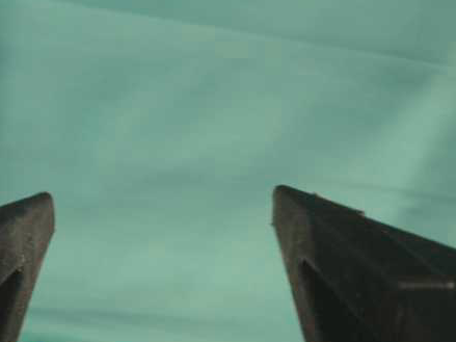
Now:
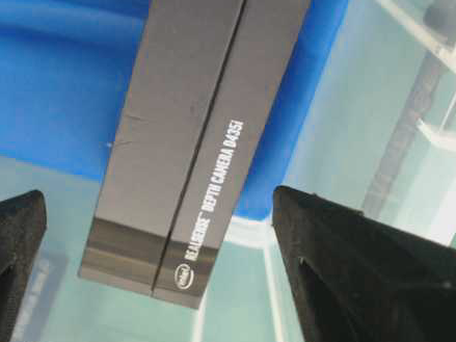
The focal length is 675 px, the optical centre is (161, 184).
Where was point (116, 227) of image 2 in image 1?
out of view
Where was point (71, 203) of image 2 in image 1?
out of view
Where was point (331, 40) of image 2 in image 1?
out of view
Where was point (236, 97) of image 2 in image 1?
out of view
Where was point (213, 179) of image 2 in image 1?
out of view
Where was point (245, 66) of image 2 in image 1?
out of view
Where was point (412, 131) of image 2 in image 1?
out of view
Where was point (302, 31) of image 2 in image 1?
out of view
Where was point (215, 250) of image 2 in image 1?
out of view
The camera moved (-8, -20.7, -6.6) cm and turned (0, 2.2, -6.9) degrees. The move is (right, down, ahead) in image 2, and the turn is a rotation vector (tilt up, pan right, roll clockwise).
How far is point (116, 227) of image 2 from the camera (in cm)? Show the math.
Match in image 1: out of view, so can't triangulate
Estimated depth ≈ 26.6 cm
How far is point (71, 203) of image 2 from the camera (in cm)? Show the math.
Match in image 1: out of view, so can't triangulate
Estimated depth ≈ 36.2 cm
